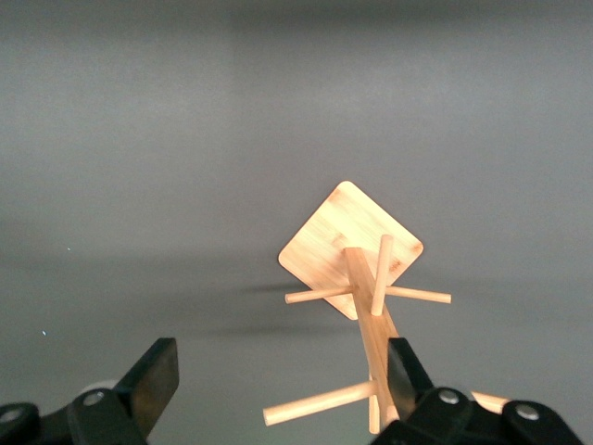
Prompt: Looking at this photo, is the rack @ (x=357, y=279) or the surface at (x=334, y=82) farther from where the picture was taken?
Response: the surface at (x=334, y=82)

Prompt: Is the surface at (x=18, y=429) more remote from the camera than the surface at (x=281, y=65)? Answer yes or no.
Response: no

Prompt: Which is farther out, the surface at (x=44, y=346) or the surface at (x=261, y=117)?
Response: the surface at (x=44, y=346)

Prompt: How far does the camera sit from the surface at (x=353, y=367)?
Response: 57.9 cm

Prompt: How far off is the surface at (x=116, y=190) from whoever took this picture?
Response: 53.2 cm

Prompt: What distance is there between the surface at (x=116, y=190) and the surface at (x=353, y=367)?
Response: 46.1 cm

